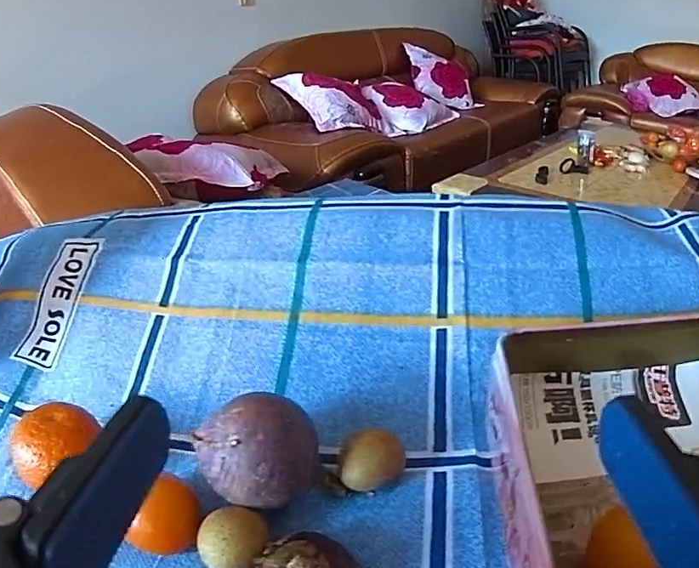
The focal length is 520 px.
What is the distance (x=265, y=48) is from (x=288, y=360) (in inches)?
99.87

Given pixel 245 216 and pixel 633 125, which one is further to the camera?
pixel 633 125

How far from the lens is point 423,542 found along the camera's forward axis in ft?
0.580

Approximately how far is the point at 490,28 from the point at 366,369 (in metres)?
3.950

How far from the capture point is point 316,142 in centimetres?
192.8

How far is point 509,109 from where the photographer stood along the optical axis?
2805 mm

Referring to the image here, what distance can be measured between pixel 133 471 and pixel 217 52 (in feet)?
8.569

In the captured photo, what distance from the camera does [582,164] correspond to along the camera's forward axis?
1545mm

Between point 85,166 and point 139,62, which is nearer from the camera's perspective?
point 85,166

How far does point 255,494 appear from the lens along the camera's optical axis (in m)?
0.175

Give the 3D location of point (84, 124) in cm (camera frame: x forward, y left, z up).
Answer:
(102.4, 60.2, 34.7)

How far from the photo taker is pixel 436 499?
0.642 ft

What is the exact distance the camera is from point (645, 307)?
0.250 m

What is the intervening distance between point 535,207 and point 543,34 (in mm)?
3676

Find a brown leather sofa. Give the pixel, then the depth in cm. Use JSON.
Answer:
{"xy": [340, 56], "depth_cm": 256.5}

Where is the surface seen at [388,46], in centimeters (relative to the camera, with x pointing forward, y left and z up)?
(280.2, -21.3, 137.9)

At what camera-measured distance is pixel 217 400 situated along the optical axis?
251 millimetres

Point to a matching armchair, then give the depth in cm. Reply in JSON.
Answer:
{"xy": [694, 60], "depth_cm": 274.0}

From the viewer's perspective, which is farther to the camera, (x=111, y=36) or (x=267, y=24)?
(x=267, y=24)
